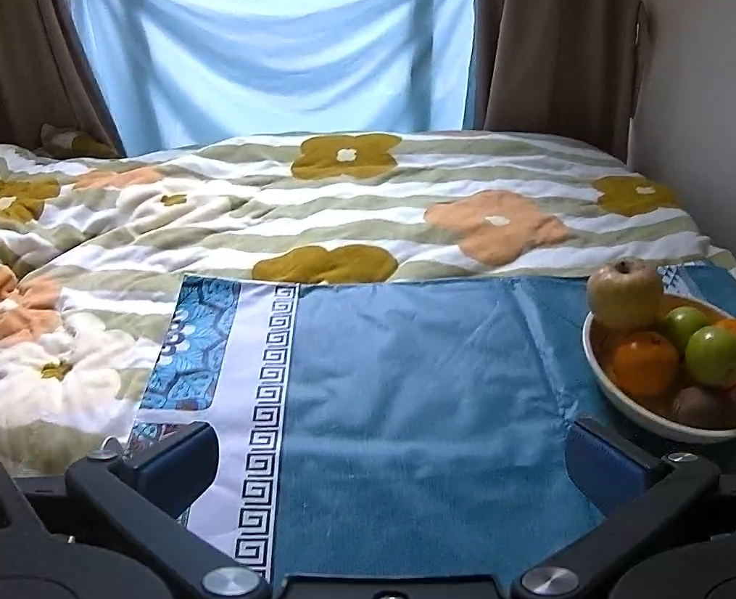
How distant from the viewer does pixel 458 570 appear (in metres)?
0.320

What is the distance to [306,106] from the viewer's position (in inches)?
67.72

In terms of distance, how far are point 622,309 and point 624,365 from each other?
0.049 m

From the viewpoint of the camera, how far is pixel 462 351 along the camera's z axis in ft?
1.640

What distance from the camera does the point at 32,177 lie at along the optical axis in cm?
124.8

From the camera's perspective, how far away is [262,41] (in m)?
1.584

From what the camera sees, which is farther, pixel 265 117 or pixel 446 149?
pixel 265 117

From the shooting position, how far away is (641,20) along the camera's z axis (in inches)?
53.20

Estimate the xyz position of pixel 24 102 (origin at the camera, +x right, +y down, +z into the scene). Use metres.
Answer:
(-1.190, -0.675, 1.498)

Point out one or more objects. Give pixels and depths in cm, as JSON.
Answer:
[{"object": "blue cloth", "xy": [401, 381], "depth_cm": 47.1}, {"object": "bed", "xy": [328, 207], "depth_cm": 116.1}, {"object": "brown kiwi", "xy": [705, 406], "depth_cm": 37.0}, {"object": "yellowish apple", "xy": [626, 294], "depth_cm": 43.1}, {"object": "orange", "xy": [644, 363], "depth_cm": 41.1}, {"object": "green apple", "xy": [716, 356], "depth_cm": 37.3}]

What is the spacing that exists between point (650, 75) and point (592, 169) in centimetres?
44.3

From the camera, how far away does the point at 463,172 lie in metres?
1.278

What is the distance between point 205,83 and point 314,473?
5.216 ft

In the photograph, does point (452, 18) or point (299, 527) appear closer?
point (299, 527)

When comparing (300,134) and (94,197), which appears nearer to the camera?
(94,197)

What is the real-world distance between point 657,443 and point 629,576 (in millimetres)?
396

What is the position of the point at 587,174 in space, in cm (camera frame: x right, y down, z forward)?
(56.9, -32.6, 130.0)

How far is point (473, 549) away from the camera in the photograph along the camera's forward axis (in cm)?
33.3
